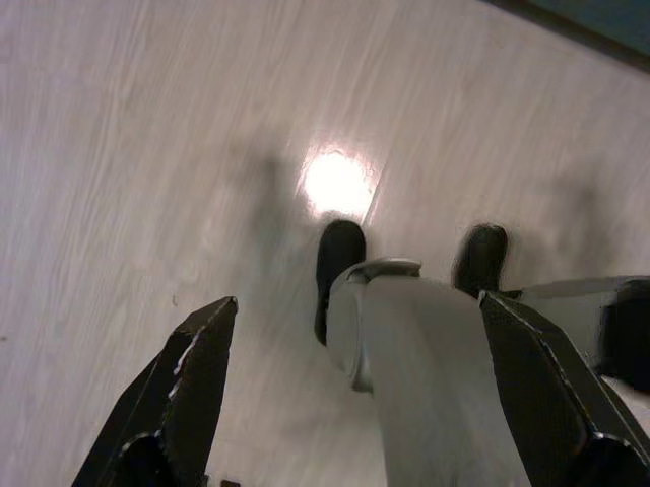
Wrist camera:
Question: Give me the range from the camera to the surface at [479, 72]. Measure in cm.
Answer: approximately 60.6cm

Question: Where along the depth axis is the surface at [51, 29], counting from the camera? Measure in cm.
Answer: approximately 59.8cm

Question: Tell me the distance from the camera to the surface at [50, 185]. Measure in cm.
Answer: approximately 62.6cm

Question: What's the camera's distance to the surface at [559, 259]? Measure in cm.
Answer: approximately 64.5cm

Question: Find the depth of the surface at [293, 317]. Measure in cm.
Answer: approximately 63.9cm

